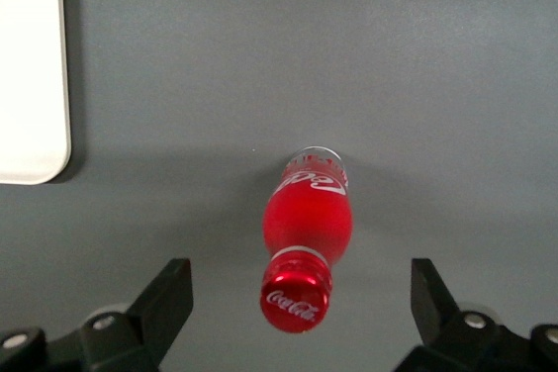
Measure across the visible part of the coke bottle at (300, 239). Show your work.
Physical size ≈ 4.2 cm
Opposite edges: (264, 238), (348, 241)
Size in the image = sqrt((348 - 264)^2 + (241 - 238)^2) = 84 px
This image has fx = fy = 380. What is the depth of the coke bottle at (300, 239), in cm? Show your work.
Distance = focal length * physical size / size in the image = 380 * 4.2 / 84 = 19.0 cm
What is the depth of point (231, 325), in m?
0.35
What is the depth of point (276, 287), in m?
0.14
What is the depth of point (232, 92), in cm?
31.4
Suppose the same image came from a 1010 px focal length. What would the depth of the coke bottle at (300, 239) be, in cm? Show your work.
Distance = focal length * physical size / size in the image = 1010 * 4.2 / 84 = 50.5 cm
